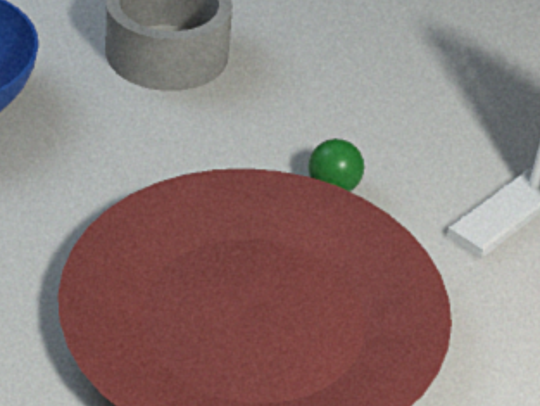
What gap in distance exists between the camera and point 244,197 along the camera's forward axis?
3.152 feet

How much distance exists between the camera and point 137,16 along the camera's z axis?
1.110m

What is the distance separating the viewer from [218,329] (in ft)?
2.895

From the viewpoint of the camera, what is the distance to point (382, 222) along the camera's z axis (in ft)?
3.104

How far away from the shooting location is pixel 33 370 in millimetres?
850

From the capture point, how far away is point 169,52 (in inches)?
40.99

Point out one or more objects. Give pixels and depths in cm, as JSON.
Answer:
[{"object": "plate", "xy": [254, 311], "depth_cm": 89.6}]

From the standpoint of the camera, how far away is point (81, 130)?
3.352 feet

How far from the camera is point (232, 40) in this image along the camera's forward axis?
112.0cm
